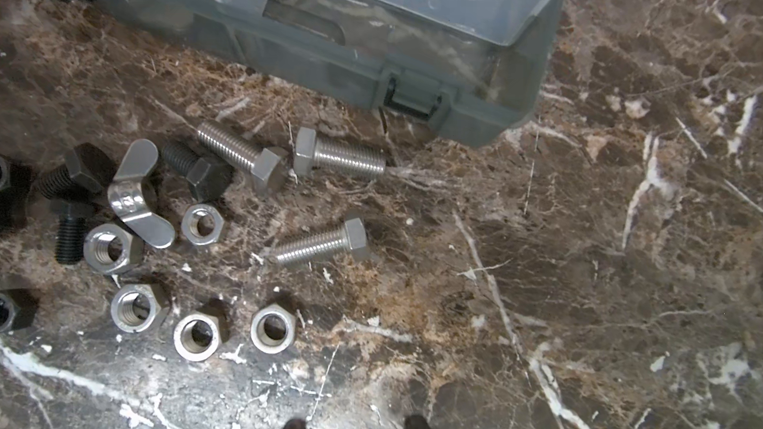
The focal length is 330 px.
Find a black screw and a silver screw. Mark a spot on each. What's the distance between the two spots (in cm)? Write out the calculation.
Black screw: at (73, 212), depth ≈ 16.9 cm
Silver screw: at (299, 250), depth ≈ 17.5 cm
Gap across the image ≈ 11.8 cm
Depth gap = 17.5 - 16.9 = 0.6 cm
Distance = √(gap across the image² + depth gap²) = √(11.8² + 0.6²) = 11.8 cm
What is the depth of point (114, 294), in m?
0.184
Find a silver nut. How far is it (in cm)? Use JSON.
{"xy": [141, 301], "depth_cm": 18.2}
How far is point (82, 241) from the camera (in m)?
0.177
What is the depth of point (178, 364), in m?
0.183
